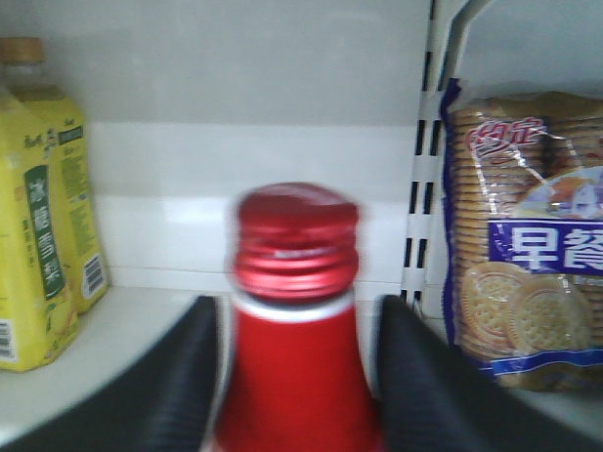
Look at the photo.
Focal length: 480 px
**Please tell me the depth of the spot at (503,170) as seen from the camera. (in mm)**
Close to 295 millimeters.

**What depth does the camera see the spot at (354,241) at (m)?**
Approximately 0.097 meters.

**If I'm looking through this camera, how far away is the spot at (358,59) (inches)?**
13.9 inches, roughly.

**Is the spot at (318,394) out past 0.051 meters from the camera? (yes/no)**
yes

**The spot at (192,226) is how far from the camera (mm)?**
Depth: 420 millimeters.

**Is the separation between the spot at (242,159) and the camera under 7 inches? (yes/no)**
no

